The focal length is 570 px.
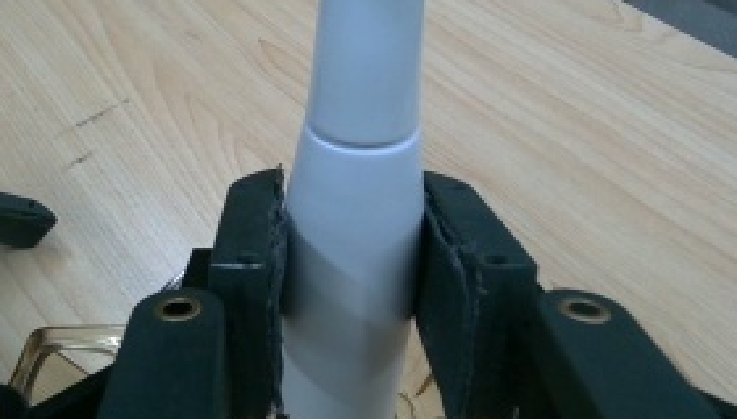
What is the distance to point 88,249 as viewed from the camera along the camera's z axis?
230 mm

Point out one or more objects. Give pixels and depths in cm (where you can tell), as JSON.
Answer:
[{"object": "glass", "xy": [61, 362]}, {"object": "stick", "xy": [359, 169], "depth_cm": 8.4}]

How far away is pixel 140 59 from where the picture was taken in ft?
0.960

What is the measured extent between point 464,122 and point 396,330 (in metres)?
0.202

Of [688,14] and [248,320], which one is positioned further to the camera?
[688,14]

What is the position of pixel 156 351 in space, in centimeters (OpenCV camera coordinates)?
(-2.4, 1.6, 6.3)

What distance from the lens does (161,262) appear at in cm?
23.1

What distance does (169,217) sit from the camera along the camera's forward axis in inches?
9.55

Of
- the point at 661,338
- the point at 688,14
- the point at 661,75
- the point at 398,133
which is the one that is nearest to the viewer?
the point at 398,133

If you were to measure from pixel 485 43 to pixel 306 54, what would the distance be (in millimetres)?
99

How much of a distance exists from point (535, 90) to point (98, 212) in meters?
0.224

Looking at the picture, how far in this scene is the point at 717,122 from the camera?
0.998 ft

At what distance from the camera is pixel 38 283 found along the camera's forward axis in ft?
0.721

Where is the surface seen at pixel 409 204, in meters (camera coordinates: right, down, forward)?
(0.006, -0.001, 0.091)

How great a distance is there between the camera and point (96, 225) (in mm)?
237

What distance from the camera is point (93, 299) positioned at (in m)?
0.220

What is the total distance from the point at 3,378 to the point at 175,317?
0.180m

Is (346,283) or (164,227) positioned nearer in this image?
(346,283)
